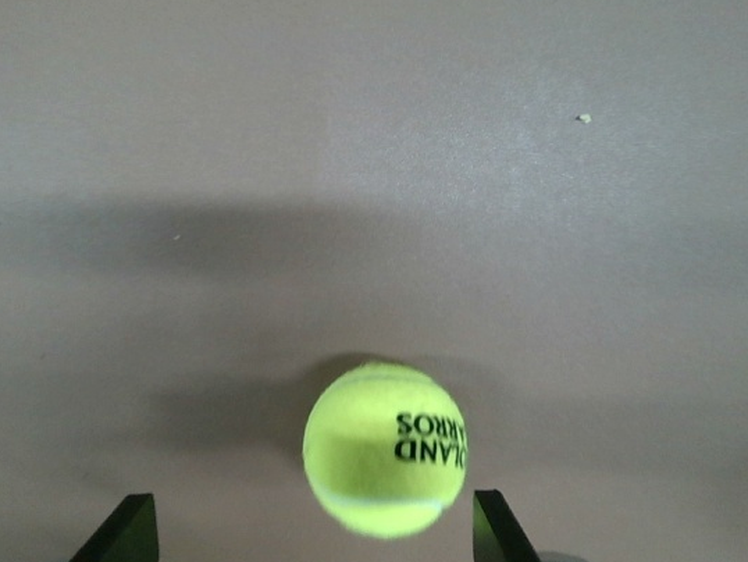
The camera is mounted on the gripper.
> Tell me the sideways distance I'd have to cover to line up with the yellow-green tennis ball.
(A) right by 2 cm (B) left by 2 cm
(A) right by 2 cm
